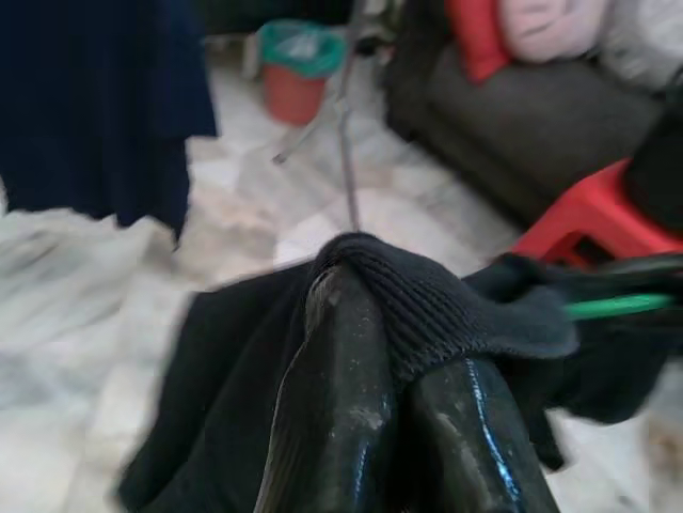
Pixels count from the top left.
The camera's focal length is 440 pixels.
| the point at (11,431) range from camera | 736 millimeters |
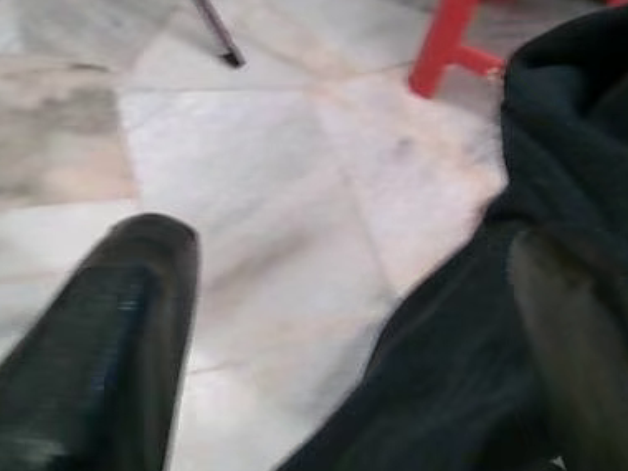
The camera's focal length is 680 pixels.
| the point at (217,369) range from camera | 893 millimeters |
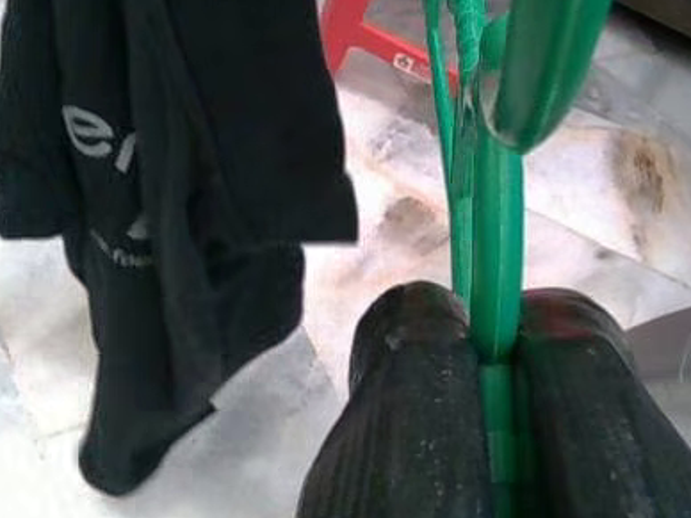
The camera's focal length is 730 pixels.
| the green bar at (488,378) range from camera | 79 millimeters |
